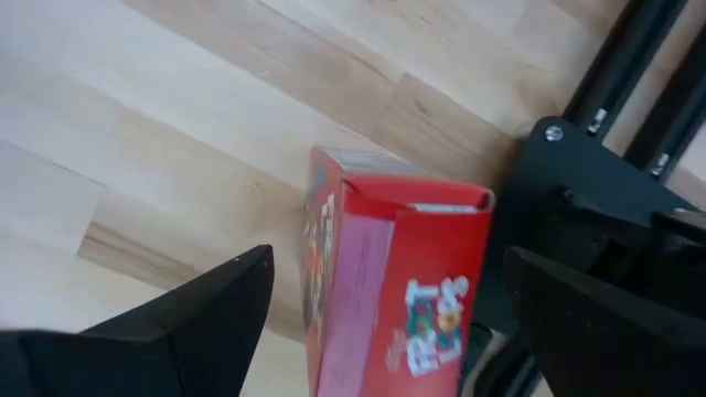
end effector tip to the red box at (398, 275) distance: 21 mm
